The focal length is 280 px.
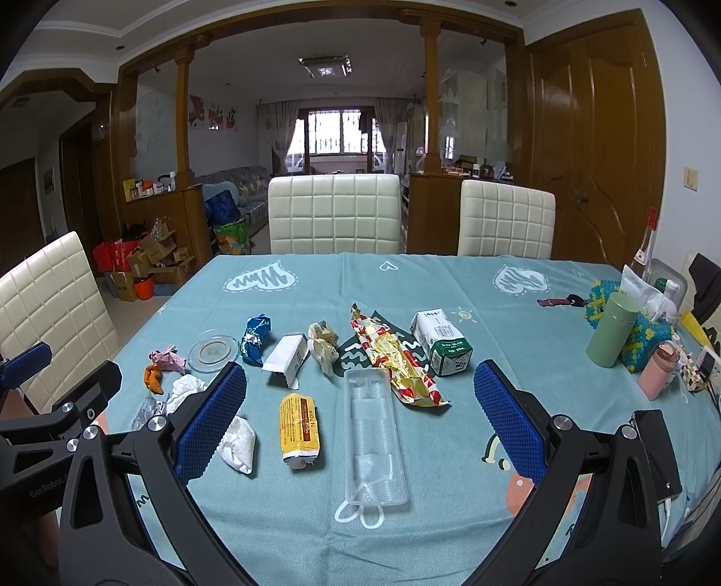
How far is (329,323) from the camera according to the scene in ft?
1.481

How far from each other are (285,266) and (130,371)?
42.7cm

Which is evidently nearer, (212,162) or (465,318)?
(465,318)

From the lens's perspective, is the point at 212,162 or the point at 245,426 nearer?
the point at 245,426

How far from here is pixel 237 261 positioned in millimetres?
689

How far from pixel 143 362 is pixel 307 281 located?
0.366 m

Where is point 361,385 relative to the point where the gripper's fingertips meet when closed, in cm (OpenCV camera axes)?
(0.1, 8.2, 20.2)

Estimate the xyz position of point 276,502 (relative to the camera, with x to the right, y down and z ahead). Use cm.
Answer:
(-7.6, 19.5, 19.0)

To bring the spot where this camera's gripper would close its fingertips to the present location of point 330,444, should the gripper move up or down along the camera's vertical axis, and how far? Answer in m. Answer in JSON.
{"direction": "down", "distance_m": 0.124}

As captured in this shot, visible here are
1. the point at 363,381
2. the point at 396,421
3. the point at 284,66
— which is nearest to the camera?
the point at 396,421

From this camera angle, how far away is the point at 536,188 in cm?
166.8

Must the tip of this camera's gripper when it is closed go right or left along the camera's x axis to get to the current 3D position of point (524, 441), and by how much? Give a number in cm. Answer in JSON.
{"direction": "right", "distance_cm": 5.1}

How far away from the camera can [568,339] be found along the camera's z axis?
391 mm

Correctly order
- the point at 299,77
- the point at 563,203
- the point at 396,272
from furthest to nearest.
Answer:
the point at 299,77 > the point at 563,203 > the point at 396,272

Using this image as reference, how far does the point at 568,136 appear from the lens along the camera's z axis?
1.179 metres

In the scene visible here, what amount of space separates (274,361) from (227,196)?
2800 millimetres

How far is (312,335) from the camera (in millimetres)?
347

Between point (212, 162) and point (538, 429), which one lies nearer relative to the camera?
point (538, 429)

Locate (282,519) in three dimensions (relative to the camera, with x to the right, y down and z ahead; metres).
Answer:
(-0.068, 0.203, 0.176)

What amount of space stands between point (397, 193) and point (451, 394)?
23.71 inches

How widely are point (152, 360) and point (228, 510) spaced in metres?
0.254

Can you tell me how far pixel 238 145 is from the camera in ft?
13.855

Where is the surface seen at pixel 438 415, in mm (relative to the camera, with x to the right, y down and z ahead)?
(90, 144, 286)

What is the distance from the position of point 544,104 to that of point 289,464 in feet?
7.595

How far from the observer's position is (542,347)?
0.378 m

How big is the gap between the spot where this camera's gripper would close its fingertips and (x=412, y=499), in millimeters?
177

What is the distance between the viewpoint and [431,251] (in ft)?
6.766
